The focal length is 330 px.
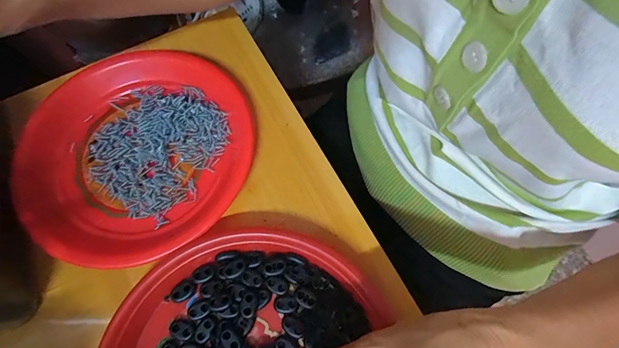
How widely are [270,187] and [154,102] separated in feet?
0.525

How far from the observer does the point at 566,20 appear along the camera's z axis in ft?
0.499

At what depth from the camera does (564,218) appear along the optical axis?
0.875 ft

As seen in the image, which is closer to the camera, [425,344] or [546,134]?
[546,134]

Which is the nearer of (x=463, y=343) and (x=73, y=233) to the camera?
(x=463, y=343)

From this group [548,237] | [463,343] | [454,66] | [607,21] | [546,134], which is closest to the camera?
[607,21]

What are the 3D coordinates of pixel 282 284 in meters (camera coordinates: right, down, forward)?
(-0.024, 0.097, 0.288)

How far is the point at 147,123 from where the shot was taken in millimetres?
345

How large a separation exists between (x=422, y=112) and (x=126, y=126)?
298mm

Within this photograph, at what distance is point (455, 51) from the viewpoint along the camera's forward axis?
0.209 metres

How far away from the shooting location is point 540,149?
0.585 ft

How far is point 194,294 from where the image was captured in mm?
292

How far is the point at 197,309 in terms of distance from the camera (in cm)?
28.0

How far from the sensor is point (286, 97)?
363mm

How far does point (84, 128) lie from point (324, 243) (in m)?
0.287

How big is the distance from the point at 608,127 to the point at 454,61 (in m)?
0.091

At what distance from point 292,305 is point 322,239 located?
0.210ft

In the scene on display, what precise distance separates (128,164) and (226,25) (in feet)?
0.683

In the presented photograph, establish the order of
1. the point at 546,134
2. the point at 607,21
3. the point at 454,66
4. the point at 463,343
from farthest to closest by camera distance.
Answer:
the point at 454,66 → the point at 463,343 → the point at 546,134 → the point at 607,21

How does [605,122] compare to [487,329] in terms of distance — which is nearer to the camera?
[605,122]

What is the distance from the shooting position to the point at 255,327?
0.279 meters

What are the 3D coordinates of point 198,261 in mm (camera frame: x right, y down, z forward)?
(-100, 78, 294)

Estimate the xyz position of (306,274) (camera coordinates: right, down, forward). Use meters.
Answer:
(-0.003, 0.088, 0.287)
